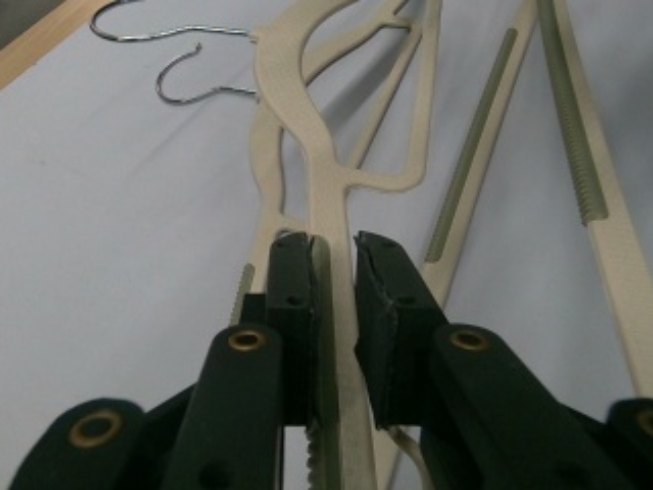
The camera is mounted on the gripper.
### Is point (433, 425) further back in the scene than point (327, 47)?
no

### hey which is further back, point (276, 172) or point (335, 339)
point (276, 172)

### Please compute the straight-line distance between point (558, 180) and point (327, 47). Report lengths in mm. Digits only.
150

